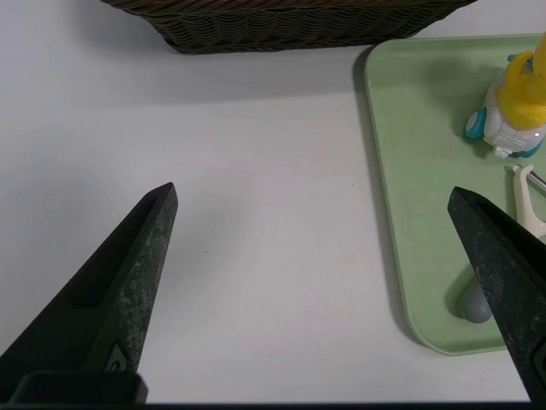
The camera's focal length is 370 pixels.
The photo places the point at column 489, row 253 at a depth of 9.8 cm.
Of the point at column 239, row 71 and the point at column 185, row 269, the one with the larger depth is the point at column 239, row 71.
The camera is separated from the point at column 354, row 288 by 28.1 cm.
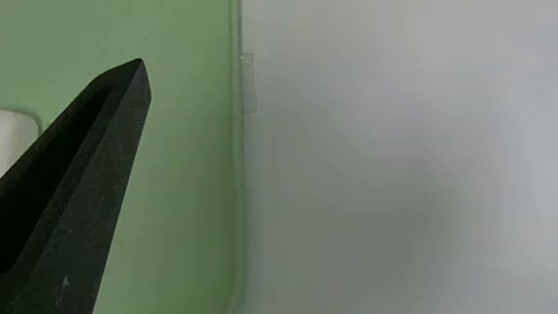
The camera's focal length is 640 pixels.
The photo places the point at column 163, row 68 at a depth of 32.8 cm.
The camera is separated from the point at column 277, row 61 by 31.3 cm.
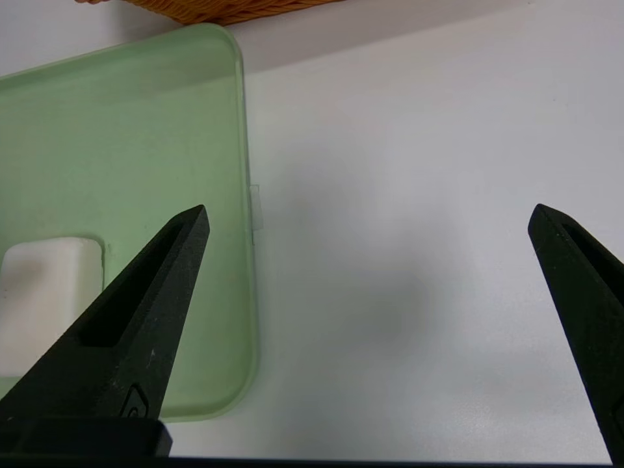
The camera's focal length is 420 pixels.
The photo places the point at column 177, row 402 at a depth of 25.9 cm.
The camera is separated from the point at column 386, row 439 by 22.3 cm.
